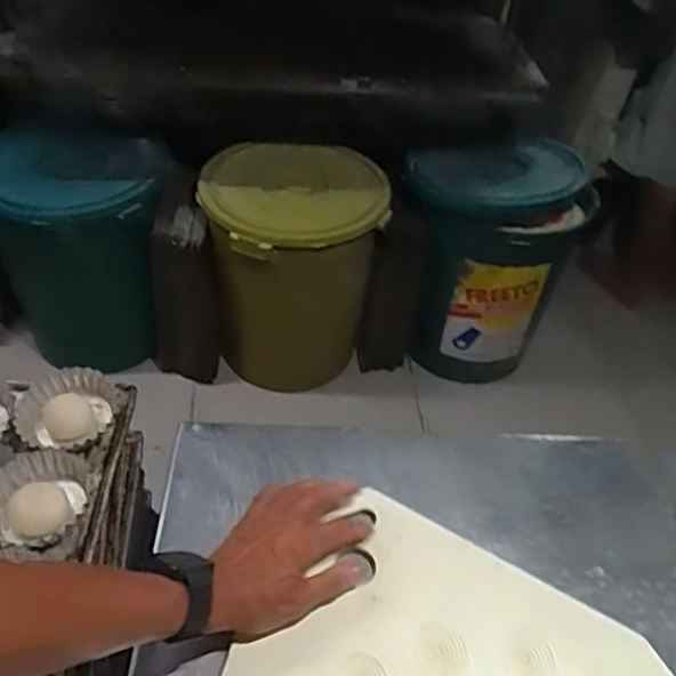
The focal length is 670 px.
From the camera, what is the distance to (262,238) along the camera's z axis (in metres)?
1.373

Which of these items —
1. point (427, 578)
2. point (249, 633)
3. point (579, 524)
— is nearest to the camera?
point (249, 633)

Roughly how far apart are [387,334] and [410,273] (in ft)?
0.651

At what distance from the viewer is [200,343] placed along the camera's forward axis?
5.463ft

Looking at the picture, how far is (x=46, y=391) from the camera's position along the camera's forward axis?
691 millimetres

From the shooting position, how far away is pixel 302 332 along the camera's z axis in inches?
65.17

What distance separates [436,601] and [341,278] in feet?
3.425

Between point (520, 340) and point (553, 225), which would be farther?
point (520, 340)

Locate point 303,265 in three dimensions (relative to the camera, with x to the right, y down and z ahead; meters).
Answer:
(-0.076, -0.158, 1.473)

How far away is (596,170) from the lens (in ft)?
6.563

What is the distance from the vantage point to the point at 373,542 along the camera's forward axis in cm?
59.3

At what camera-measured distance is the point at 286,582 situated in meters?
0.513

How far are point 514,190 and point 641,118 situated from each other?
2.214ft

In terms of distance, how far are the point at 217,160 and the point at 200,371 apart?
54.6 centimetres

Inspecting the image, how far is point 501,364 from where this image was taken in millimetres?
1815

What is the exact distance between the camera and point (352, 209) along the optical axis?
4.842ft

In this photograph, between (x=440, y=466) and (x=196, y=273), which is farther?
(x=196, y=273)

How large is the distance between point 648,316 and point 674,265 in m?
0.168

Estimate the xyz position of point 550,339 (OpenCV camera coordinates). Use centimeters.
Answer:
(64.7, 0.5, 204.9)

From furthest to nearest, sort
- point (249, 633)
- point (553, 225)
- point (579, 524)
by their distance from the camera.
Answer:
point (553, 225) → point (579, 524) → point (249, 633)

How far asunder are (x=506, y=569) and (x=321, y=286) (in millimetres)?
1024

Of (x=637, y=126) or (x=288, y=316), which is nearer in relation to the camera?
(x=288, y=316)

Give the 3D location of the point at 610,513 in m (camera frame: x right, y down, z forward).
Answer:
(0.261, 0.168, 0.647)
